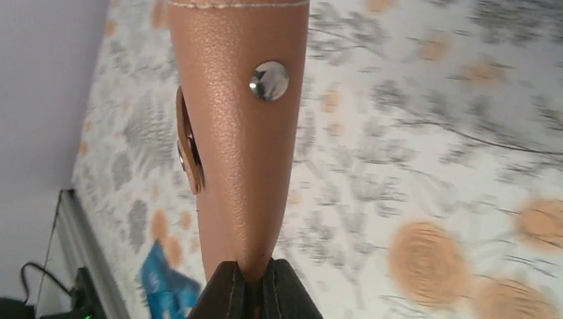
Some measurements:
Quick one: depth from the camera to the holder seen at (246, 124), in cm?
Approximately 6.9 centimetres
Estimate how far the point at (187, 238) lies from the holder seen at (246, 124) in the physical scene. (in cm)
Approximately 32.2 centimetres
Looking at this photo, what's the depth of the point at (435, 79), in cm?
Approximately 20.1 centimetres
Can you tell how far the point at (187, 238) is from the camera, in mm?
Approximately 370 millimetres
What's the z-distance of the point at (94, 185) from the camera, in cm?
Approximately 59.0 centimetres
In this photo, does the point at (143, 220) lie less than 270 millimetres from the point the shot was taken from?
No
